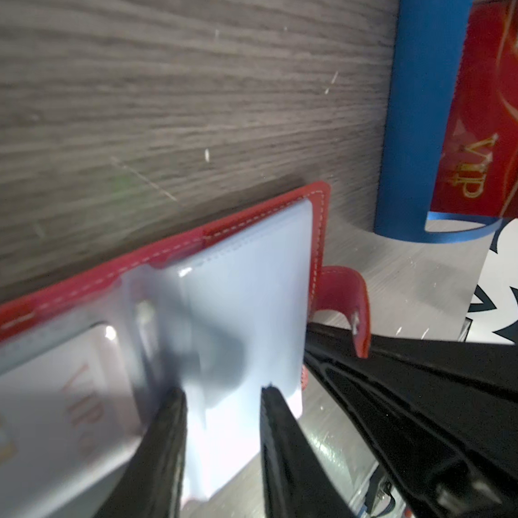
Could you estimate how far the curved blue plastic rack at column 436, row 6 is from the fingertips of the gripper? A rough figure will do. Spell it out.
=> Sixteen centimetres.
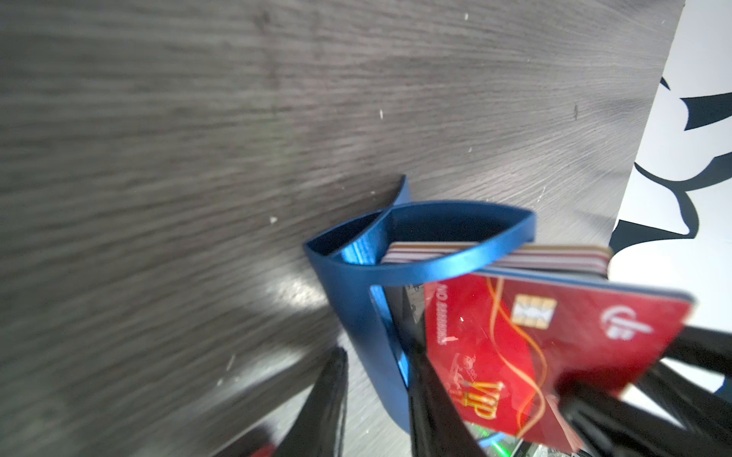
Could you estimate how far the red VIP credit card is from the fingertips of the gripper? A rough figure will do. Spell it out.
=> Five centimetres.
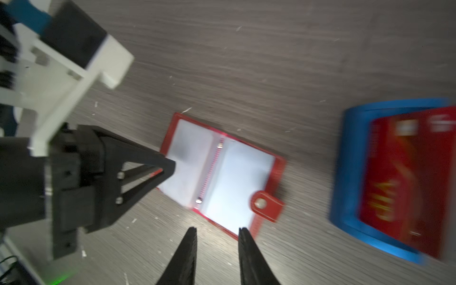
Could you estimate how far the stitched red leather-look card holder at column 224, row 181 is from the fingertips of the gripper? A rough figure will do. Spell it out.
=> Ten centimetres.
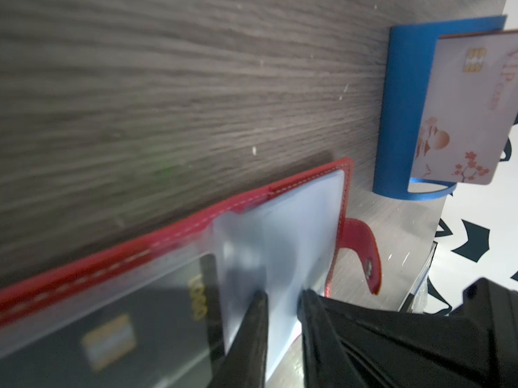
Could you estimate how far the white card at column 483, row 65 is from the fingertips of the gripper? A rough figure will do. Spell it out.
=> Sixteen centimetres.
